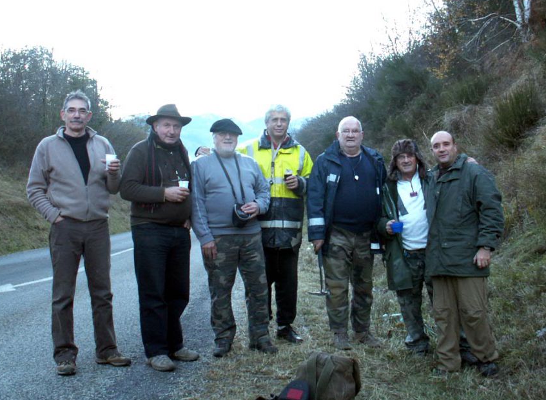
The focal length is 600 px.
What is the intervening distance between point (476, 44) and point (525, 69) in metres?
3.59

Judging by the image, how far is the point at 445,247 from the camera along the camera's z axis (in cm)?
481

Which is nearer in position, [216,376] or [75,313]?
[216,376]

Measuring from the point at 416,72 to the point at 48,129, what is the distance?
60.6 ft

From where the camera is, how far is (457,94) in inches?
554

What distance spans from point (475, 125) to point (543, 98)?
1826 millimetres

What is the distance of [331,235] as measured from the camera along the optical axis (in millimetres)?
5701

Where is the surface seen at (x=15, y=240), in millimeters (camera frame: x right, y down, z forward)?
(-8316, 1310, 19535)

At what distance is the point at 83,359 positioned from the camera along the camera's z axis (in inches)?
209

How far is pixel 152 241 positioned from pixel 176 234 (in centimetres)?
24

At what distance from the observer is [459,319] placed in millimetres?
4952

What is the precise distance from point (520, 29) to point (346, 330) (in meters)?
11.4

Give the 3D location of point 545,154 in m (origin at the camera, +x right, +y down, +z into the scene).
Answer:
(3.68, -0.61, 8.09)

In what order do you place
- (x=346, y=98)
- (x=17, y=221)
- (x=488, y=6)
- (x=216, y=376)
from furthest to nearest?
(x=346, y=98)
(x=17, y=221)
(x=488, y=6)
(x=216, y=376)

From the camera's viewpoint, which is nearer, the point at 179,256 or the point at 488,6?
the point at 179,256

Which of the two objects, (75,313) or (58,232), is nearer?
(58,232)

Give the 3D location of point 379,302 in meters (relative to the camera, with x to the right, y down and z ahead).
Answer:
(1.30, 1.25, 7.31)

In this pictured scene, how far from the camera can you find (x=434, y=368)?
4855mm

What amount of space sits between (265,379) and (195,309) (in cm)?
326

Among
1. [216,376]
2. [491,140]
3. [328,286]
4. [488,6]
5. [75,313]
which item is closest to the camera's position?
[216,376]

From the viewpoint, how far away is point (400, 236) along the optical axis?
538cm

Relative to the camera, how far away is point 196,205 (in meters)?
5.37

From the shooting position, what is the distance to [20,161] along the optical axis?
88.1 feet
